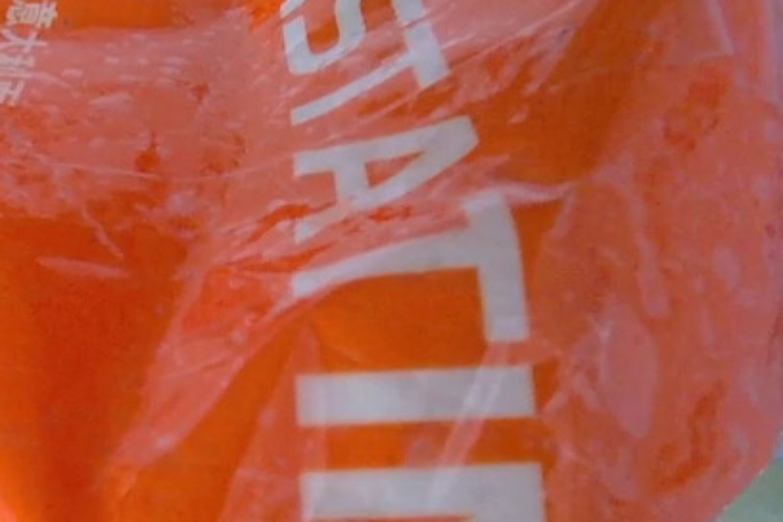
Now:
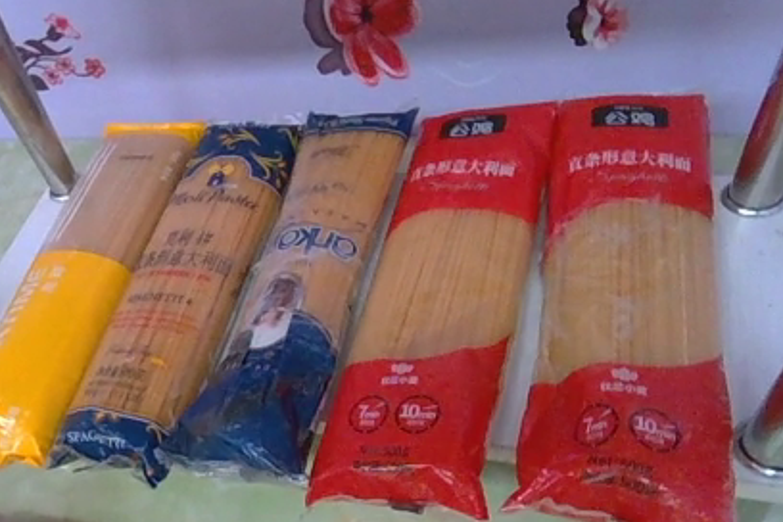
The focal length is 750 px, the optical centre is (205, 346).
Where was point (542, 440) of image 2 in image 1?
out of view
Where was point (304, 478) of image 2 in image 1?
out of view
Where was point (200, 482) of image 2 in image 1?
out of view
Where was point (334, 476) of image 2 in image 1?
out of view
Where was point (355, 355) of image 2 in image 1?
out of view
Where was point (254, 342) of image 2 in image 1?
out of view
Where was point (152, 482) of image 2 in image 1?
out of view
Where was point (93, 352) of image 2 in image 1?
out of view
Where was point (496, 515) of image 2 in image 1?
out of view
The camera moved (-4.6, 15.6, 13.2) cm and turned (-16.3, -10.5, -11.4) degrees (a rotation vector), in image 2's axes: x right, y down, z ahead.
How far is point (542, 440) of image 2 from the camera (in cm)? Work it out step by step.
In image 1: out of view, so can't triangulate
Depth by eye ≈ 33.8 cm
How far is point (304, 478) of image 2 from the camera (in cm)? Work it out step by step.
In image 1: out of view, so can't triangulate
Depth by eye ≈ 36.2 cm
